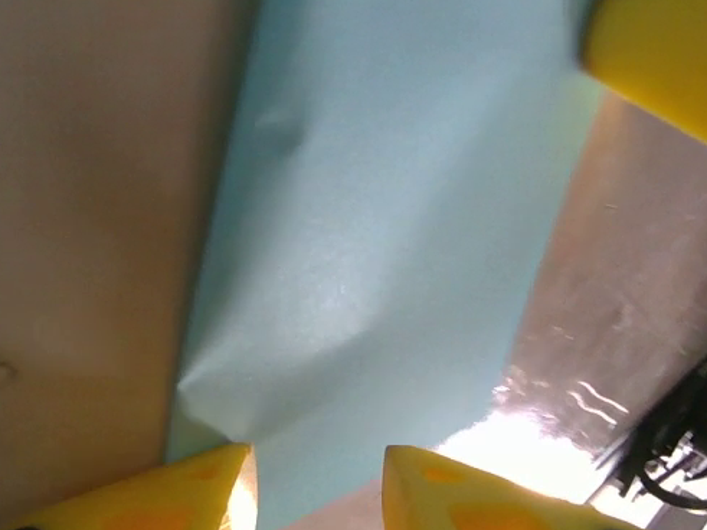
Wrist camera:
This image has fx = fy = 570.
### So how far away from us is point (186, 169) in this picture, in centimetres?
approx. 6.6 cm

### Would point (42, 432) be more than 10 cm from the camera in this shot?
no

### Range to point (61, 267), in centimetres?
approx. 6.0 cm

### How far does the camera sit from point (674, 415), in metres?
approx. 0.376 m

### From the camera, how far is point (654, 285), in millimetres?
approx. 235 mm

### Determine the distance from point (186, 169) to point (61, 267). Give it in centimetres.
approx. 1.8 cm

